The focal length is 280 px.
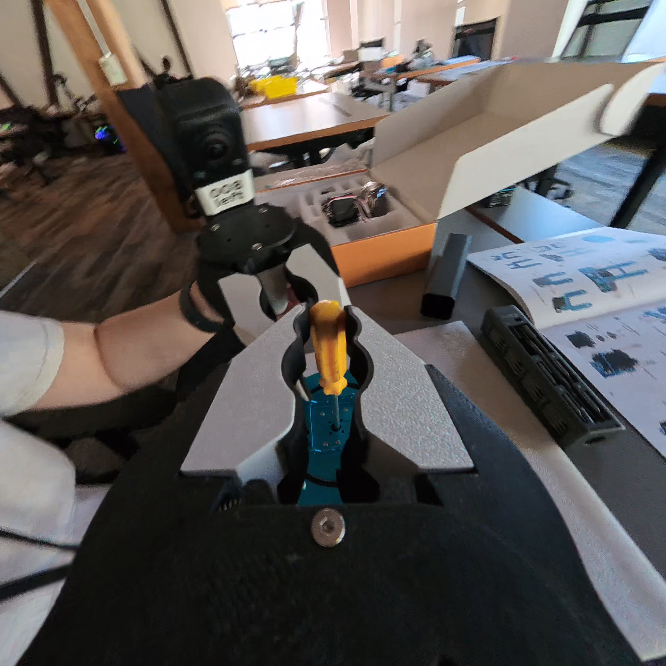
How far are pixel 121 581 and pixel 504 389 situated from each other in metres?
0.35

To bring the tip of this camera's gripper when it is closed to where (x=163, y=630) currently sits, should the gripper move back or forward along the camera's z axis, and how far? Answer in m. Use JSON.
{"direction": "back", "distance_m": 0.114}

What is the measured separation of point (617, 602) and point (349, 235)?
505 mm

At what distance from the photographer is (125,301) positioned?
74.59 inches

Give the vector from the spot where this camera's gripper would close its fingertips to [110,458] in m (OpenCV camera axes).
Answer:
(-0.889, 0.514, 0.966)

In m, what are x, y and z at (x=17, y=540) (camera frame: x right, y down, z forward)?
(-0.245, 0.161, 0.217)

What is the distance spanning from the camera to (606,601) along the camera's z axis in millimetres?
194

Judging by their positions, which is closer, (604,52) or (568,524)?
(568,524)

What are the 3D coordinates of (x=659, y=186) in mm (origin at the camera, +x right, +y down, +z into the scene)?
(2351, -1055, 2011)

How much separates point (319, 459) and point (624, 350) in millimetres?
379

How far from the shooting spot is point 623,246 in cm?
44.4

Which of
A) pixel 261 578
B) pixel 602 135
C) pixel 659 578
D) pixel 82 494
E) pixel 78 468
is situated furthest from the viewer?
pixel 78 468

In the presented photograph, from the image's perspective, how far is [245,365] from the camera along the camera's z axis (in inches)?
3.74

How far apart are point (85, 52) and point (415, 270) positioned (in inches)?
102.84

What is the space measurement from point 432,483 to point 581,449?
0.31 m

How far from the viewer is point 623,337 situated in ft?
1.12

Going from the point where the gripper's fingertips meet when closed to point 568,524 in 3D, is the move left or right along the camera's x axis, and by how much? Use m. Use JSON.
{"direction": "right", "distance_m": 0.192}

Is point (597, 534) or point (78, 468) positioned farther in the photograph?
point (78, 468)

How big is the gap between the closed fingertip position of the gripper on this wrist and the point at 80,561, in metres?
0.12

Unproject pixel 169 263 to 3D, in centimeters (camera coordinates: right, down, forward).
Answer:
(-129.1, -55.0, 220.1)

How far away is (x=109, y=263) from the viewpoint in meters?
2.35

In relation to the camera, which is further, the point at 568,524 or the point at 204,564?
the point at 568,524

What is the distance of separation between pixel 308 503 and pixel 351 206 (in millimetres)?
458

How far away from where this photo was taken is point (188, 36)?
4985 millimetres

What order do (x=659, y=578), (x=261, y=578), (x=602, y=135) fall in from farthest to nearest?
(x=602, y=135) > (x=659, y=578) > (x=261, y=578)

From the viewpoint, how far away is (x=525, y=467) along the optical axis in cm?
6.4

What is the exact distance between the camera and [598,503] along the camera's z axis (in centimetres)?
23.3
